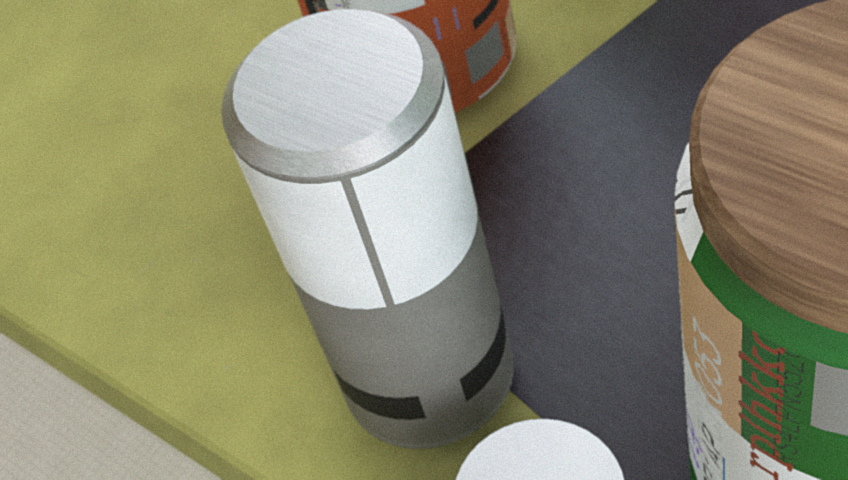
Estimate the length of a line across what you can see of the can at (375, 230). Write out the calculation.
Actual span ≈ 5.1 cm
Opposite edges: (286, 269), (472, 189)
Span in the image = √((472 − 286)² + (269 − 189)²) = 202 px
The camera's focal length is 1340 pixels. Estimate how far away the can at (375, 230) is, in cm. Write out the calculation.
Distance = focal length × actual span / span in the image = 1340 × 5.1 / 202 = 33.8 cm
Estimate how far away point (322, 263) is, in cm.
32.4
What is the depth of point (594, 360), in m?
0.406
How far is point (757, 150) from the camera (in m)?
0.258
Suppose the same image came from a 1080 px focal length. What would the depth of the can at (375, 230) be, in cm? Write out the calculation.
Distance = focal length × actual span / span in the image = 1080 × 5.1 / 202 = 27.3 cm
